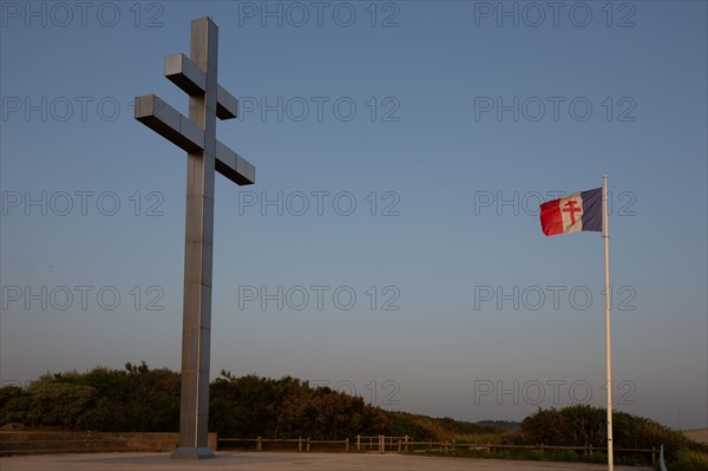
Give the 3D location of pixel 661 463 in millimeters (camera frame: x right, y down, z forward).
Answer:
(7942, 5884, 20328)

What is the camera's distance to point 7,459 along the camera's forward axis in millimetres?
22922

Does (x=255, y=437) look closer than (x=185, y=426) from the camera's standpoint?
No

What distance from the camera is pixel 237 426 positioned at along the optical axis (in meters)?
38.9

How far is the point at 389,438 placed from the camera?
36.5 meters

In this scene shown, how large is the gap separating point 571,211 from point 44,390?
26.3m

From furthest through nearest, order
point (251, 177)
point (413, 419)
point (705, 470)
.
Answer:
point (413, 419) > point (251, 177) > point (705, 470)

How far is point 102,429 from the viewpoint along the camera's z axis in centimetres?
3444

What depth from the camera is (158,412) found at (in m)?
35.6

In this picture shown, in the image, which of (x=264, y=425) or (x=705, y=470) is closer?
(x=705, y=470)

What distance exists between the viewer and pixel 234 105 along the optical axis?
26.1m

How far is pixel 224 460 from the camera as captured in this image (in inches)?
891

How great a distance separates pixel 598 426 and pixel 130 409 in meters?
20.8

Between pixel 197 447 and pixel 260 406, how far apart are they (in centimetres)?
1960

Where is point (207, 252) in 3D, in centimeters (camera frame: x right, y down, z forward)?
(-438, 49, 2347)

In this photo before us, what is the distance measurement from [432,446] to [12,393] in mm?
19243

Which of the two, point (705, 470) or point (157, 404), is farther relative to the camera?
point (157, 404)

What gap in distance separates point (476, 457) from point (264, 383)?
17.8 m

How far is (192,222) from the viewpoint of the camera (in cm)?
2358

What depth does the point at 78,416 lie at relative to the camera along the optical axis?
113ft

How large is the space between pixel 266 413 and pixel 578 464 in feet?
65.2

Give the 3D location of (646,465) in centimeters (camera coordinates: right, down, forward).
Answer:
(984, 775, 2652)

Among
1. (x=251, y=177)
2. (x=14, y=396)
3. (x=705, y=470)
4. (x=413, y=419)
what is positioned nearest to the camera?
(x=705, y=470)
